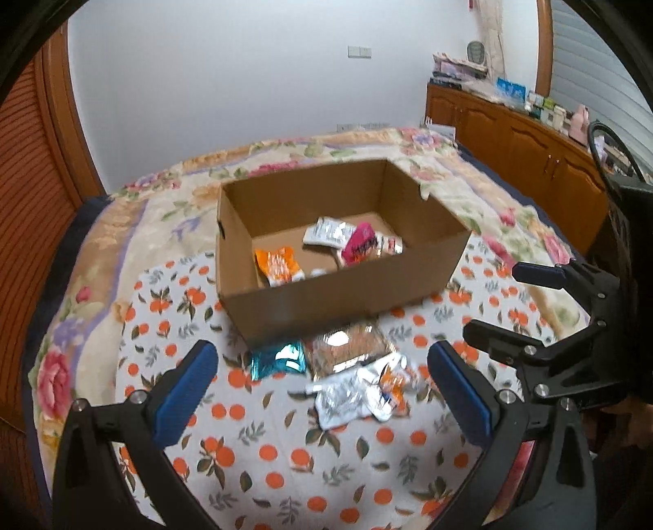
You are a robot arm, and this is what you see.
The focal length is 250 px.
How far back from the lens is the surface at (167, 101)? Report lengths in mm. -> Close to 1086 mm.
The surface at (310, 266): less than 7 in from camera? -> No
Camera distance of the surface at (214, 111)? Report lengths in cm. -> The camera is 126.8 cm from the surface at (214, 111).
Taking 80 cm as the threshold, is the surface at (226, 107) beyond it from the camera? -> Yes
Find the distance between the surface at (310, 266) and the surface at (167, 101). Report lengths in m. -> It's about 1.591 m.
